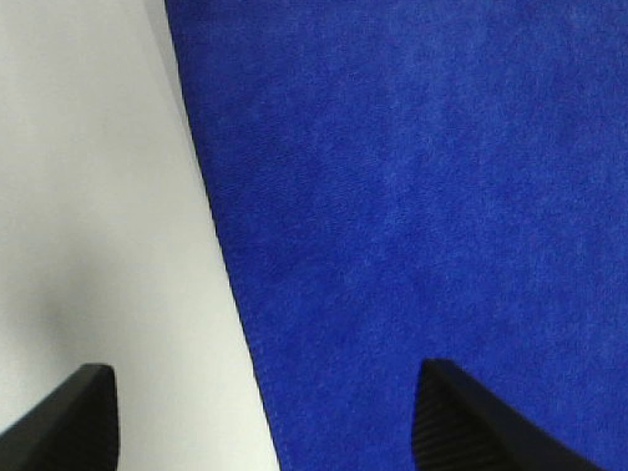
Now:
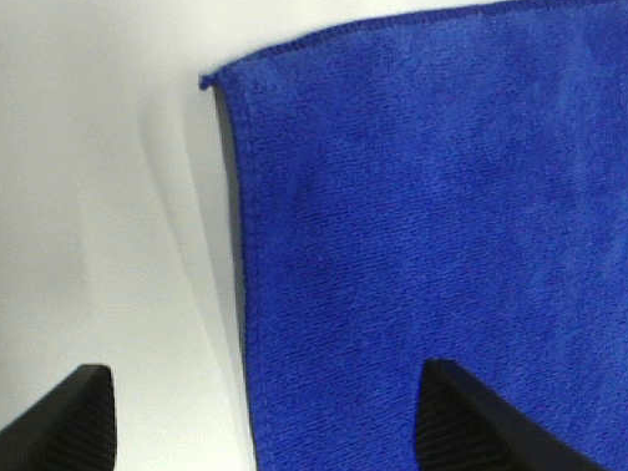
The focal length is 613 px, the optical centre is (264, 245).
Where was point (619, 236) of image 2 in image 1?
[482, 27]
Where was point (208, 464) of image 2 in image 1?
[168, 176]
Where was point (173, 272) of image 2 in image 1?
[132, 52]
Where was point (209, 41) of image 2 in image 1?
out of view
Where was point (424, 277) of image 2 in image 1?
[314, 56]
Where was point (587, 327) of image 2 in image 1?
[460, 96]
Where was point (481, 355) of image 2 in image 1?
[368, 114]
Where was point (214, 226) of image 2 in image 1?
[156, 22]
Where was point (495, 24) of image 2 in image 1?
out of view
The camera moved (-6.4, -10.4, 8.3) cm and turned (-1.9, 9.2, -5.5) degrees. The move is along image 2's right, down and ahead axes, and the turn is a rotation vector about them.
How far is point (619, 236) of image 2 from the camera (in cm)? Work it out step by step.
Match in image 1: (482, 27)
Lens distortion: small
Without the rotation = (482, 27) rotated by (1.9, -9.2, 5.5) degrees = (398, 31)
Shift in x = 398 - 619 = -221 px
Pixels from centre = 398 - 264 = 134 px
Depth = (focal length · move right - pixels from centre · move ahead) / shift = (613 · (-6.4) - 134 · 8.3) / (-221) = (-3923.2 - 1112.2) / (-221) = -5035.4 / (-221) = 22.8 cm
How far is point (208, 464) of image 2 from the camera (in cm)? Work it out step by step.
Match in image 1: (168, 176)
Lens distortion: small
Without the rotation = (168, 176) rotated by (1.9, -9.2, 5.5) degrees = (72, 138)
Shift in y = 138 - 464 = -326 px
Pixels from centre = 138 - 245 = -107 px
Depth = (focal length · move down - pixels from centre · move ahead) / shift = (613 · (-10.4) - (-107) · 8.3) / (-326) = (-6375.2 - (-888.1)) / (-326) = -5487.1 / (-326) = 16.8 cm
